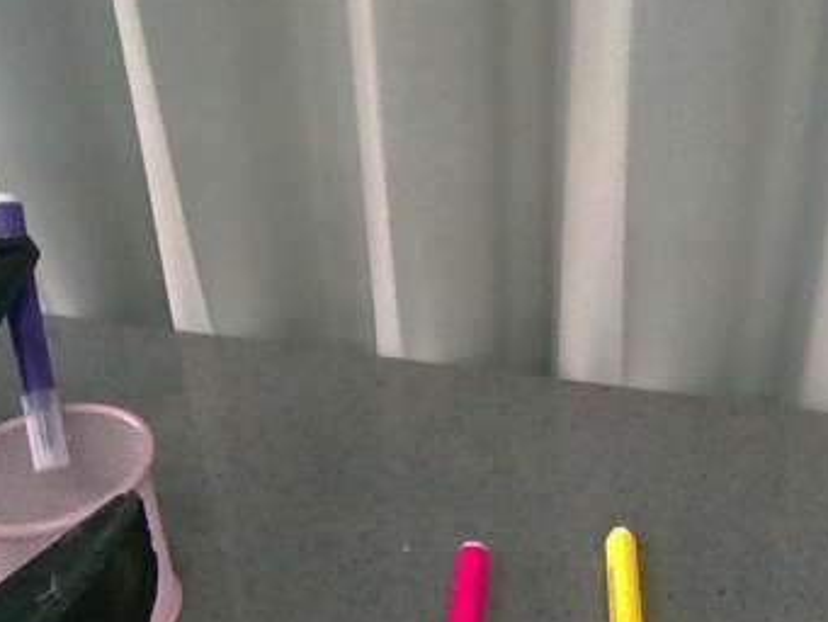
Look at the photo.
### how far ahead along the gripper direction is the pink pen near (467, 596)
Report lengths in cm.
~26 cm.

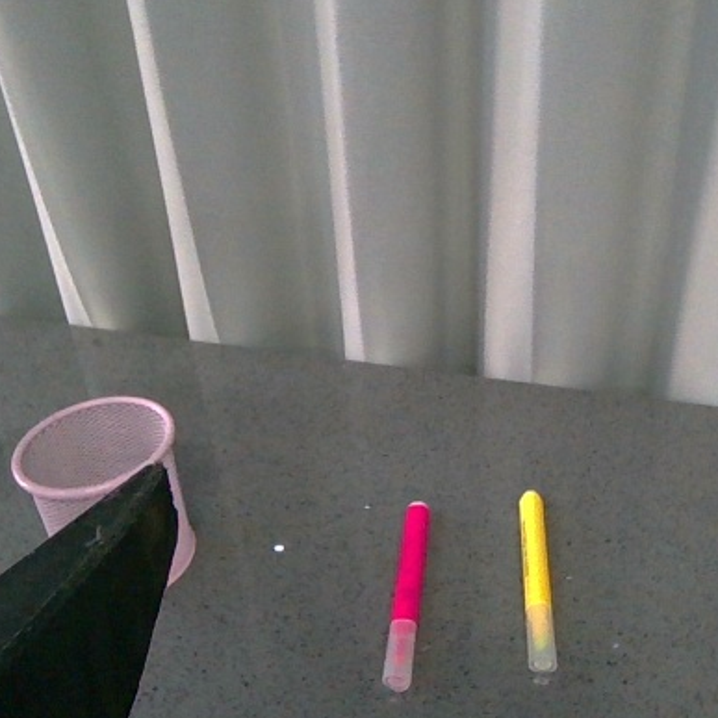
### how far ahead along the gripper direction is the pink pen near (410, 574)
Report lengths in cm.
~24 cm.

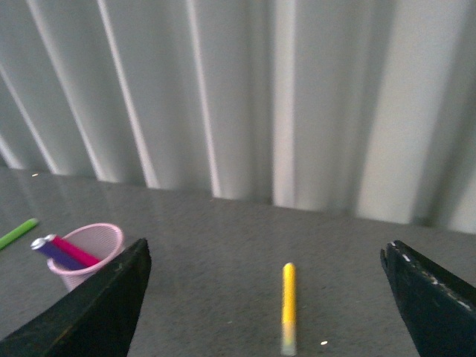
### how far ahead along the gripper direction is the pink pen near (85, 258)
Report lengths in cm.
~21 cm.

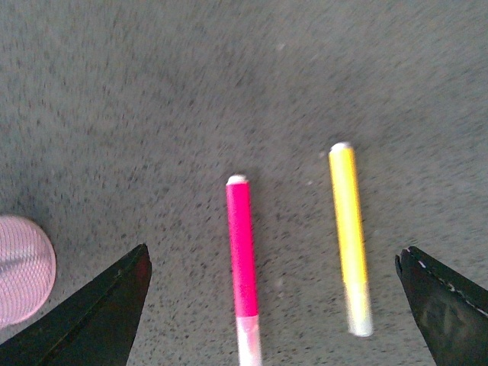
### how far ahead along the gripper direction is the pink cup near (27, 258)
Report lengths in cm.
~8 cm.

